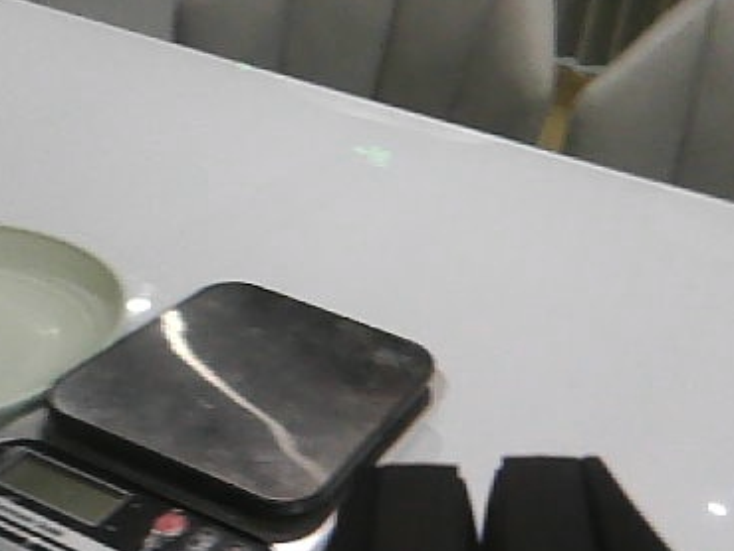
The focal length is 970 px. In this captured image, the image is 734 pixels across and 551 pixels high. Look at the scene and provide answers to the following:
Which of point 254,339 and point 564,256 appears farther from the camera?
point 564,256

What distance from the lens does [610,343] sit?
1.957 ft

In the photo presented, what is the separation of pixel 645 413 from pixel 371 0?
0.850m

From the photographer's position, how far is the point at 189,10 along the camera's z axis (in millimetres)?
1217

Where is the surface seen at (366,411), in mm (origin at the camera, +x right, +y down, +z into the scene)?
(0, 61, 442)

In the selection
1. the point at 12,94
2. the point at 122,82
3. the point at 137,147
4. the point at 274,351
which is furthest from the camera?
the point at 122,82

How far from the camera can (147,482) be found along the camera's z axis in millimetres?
407

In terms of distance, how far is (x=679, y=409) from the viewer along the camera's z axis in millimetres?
539

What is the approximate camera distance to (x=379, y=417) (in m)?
0.439

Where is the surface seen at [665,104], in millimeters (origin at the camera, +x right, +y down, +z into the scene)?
(339, -195, 1085)

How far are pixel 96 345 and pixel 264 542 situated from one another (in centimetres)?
17.2

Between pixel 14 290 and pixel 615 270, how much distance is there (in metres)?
0.393

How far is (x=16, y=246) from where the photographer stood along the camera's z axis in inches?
22.81

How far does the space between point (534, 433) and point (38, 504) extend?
240mm

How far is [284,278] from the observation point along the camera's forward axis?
2.055ft

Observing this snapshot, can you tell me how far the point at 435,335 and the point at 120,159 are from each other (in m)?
0.318

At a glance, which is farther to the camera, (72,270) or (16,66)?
(16,66)

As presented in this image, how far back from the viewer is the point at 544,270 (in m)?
0.677

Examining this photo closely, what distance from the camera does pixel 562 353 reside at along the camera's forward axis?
0.578 meters

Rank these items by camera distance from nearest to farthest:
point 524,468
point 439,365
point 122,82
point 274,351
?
point 524,468
point 274,351
point 439,365
point 122,82

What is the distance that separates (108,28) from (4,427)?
0.721 meters

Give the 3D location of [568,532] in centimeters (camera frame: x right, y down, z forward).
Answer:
(2.0, 2.6, 9.7)

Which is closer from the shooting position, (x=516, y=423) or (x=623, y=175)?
(x=516, y=423)
